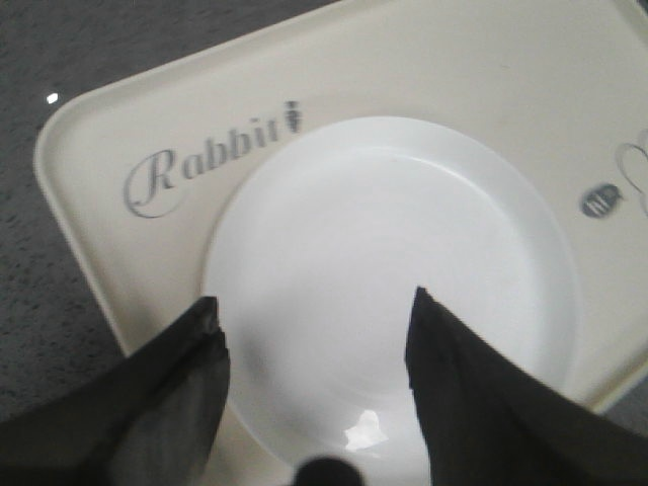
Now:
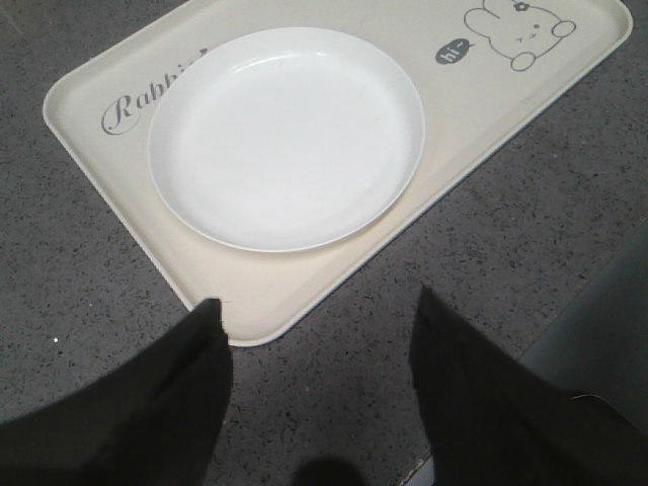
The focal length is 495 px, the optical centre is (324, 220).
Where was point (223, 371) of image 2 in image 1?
on the gripper
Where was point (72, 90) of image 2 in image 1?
[82, 120]
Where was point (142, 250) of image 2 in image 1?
hidden
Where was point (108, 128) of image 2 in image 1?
[135, 202]
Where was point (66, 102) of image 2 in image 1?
[70, 139]
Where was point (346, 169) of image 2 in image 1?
hidden
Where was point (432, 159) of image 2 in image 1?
[572, 360]
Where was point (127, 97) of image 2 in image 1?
[169, 154]
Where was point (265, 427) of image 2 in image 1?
out of view
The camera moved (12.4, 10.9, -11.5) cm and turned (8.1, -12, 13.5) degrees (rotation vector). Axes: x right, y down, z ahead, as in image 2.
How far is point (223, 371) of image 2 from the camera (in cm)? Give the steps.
In image 1: it moves with the camera, so can't triangulate
Estimated depth ≈ 10.7 cm
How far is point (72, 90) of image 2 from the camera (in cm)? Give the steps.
In image 1: (82, 120)
Lens distortion: small
With the camera's turn undone = (82, 120) rotated by (-8.1, 12, -13.5) degrees = (194, 238)
Disparity in y = 238 − 90 = 148 px
Pixels from centre = 238 − 220 = 18 px
Depth = (focal length × move down − pixels from centre × move ahead) ÷ disparity = (495 × 10.9 − 18 × (-11.5)) ÷ 148 = (5395.5 − (-207)) ÷ 148 = 5602.5 ÷ 148 = 37.9 cm
